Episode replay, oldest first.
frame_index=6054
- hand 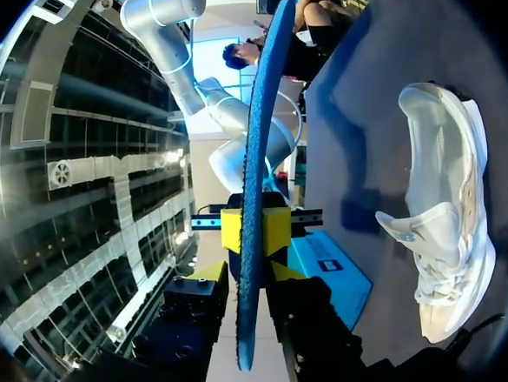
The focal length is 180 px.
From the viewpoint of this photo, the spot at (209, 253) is 250.2 cm away.
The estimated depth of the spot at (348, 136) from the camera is 45.9 cm.
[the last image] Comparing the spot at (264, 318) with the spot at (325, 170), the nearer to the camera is the spot at (325, 170).
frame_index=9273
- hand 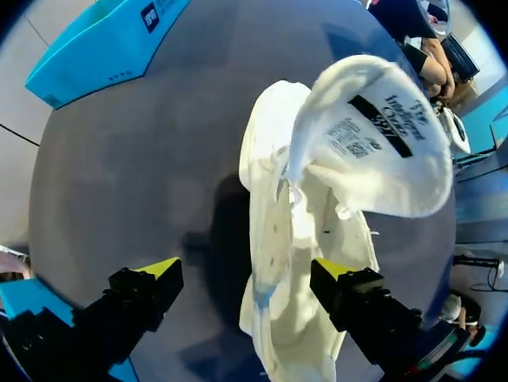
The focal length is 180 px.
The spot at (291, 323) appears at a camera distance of 14.5 cm.
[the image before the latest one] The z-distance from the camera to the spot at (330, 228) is 58.7 cm.
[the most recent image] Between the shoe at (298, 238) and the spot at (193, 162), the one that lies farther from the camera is the spot at (193, 162).
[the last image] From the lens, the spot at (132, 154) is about 19.9 cm away.
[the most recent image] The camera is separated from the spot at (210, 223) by 19.0 cm.
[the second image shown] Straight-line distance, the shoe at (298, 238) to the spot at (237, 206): 7.2 cm.
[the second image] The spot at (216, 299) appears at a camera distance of 17.6 cm.
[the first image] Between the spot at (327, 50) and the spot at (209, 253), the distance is 267.9 cm.
